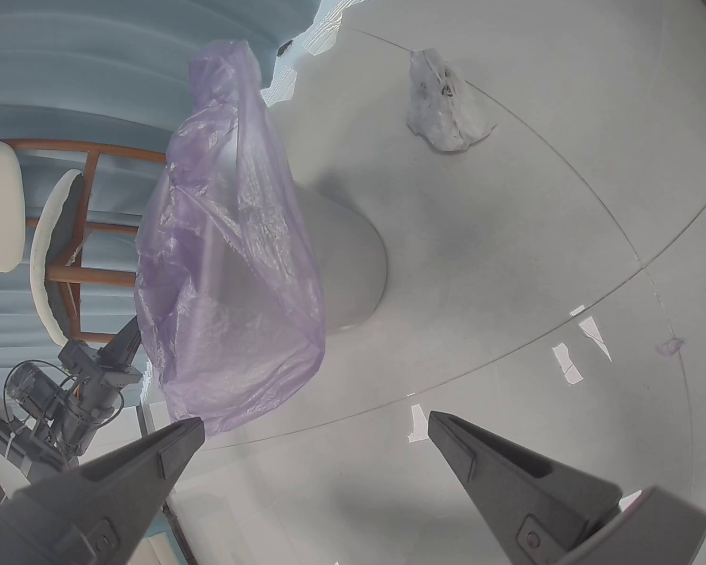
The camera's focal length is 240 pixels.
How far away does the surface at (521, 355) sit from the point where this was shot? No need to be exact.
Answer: about 0.22 meters
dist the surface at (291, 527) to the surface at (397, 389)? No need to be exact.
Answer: about 0.50 meters
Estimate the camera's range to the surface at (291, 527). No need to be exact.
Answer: about 0.41 meters
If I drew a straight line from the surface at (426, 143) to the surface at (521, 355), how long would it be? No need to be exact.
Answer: about 0.28 meters
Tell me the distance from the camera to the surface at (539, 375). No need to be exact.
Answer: about 0.21 meters
